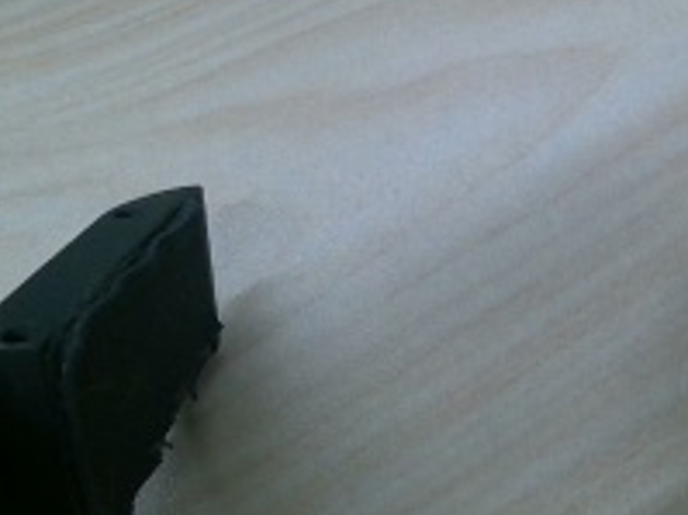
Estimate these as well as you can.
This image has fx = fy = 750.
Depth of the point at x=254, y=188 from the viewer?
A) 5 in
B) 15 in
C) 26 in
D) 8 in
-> A
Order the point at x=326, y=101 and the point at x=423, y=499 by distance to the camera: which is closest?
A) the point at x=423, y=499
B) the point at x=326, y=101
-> A
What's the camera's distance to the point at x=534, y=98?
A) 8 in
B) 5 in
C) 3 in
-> B
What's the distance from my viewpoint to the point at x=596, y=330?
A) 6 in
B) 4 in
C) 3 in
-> B
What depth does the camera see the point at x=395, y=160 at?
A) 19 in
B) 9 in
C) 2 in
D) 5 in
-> D
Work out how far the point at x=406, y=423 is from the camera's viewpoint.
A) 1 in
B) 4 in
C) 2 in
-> B
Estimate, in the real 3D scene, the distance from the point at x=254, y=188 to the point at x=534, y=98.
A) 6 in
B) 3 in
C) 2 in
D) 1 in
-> C
